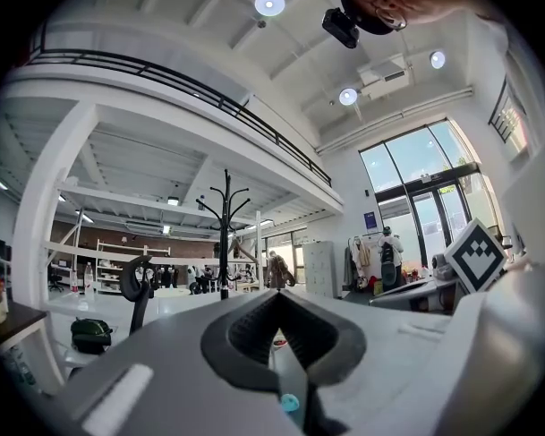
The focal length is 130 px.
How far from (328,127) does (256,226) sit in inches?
190.27

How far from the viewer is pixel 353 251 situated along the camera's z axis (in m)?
3.178

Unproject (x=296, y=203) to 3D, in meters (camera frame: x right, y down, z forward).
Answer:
(0.664, -0.397, 3.658)

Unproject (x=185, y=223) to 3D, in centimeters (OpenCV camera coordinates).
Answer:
(-101.0, 5.9, 142.2)

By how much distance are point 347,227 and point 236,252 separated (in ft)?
11.531

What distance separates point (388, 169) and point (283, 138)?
10.779 feet

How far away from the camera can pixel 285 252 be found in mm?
5443

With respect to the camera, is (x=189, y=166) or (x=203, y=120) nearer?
(x=203, y=120)

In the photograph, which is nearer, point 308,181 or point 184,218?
point 184,218

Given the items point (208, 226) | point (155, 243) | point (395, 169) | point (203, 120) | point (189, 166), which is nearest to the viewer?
point (203, 120)

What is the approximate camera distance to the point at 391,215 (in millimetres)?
3062

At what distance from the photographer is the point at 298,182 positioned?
2.283m

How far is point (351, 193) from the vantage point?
3.735 m

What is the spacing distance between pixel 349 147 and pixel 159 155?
5084mm

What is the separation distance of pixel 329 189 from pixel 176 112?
3233 millimetres

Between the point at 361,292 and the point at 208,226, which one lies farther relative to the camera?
the point at 361,292

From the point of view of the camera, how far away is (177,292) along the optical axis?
2284 mm

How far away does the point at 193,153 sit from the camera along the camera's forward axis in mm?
1681

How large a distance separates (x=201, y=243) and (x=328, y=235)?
460.7cm

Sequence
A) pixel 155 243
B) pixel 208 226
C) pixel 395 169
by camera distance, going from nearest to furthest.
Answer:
1. pixel 208 226
2. pixel 395 169
3. pixel 155 243

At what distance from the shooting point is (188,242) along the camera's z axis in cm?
450.8

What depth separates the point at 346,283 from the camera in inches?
126.32

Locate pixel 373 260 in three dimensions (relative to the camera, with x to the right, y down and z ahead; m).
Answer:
(2.673, 1.110, 2.969)
